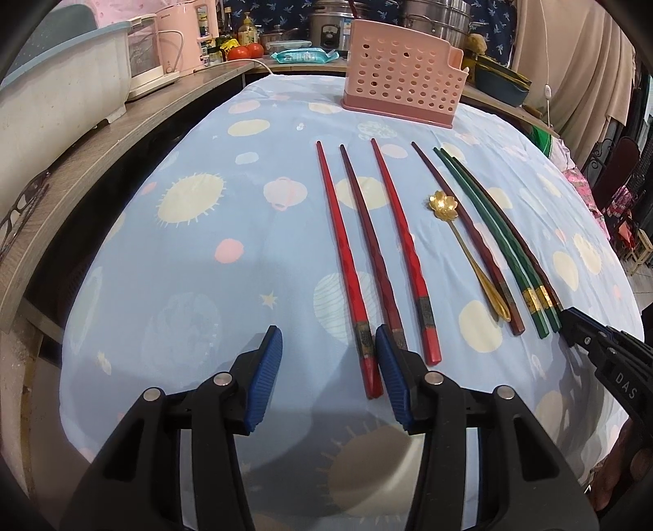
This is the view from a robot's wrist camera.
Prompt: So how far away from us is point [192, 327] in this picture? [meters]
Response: about 0.123 m

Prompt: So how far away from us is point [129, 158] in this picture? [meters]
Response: about 0.223 m

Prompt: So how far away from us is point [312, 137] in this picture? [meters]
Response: about 0.252 m

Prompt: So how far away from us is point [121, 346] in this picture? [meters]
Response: about 0.109 m

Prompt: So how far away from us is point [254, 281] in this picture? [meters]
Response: about 0.143 m

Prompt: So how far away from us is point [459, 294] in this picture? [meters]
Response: about 0.145 m

